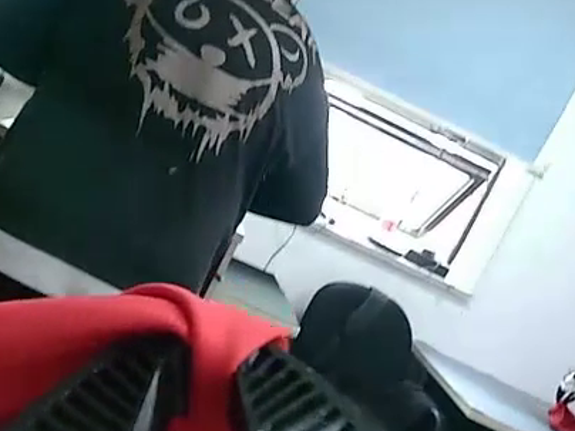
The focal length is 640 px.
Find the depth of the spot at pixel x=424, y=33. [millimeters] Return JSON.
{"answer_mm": 2376}
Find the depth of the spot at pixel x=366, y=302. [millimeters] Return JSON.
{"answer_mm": 2180}
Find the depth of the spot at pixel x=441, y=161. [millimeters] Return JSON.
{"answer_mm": 2472}
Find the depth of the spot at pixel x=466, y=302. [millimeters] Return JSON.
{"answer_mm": 2561}
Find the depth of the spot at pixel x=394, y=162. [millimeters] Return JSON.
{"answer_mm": 2453}
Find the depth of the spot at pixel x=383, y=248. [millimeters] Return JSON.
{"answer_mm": 2496}
